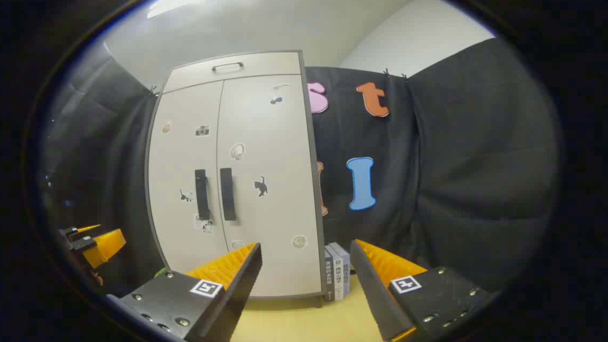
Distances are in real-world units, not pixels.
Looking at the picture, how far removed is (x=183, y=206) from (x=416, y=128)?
1.364 meters

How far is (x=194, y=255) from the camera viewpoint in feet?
1.431

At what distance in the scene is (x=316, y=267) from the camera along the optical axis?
0.462 m

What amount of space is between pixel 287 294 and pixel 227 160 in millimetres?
536

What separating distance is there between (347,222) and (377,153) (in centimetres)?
53.8

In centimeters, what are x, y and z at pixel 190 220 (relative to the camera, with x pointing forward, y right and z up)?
(44.4, -36.6, -17.9)

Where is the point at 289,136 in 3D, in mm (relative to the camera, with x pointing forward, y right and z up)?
(482, -41, 113)

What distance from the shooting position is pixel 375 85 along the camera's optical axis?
1.051 m

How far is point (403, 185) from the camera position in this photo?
3.268 feet

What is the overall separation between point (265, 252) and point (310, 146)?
379 mm

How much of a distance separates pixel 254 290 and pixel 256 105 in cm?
69.3

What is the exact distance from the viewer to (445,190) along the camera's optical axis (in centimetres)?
71.3

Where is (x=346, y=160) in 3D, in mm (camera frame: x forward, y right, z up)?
(1002, 257, 69)

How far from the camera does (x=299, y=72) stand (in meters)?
0.513

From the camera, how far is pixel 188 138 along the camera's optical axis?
45.8 cm

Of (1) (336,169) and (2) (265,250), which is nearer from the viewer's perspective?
(2) (265,250)

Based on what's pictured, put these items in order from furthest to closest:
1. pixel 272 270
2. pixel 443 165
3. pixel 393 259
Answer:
pixel 443 165
pixel 272 270
pixel 393 259

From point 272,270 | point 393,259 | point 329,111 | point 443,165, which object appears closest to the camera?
point 393,259

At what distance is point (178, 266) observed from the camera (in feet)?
1.358

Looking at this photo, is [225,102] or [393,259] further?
[225,102]

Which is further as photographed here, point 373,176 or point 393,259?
point 373,176

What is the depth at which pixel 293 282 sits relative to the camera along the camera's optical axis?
1.472 feet

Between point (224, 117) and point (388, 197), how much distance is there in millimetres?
1036
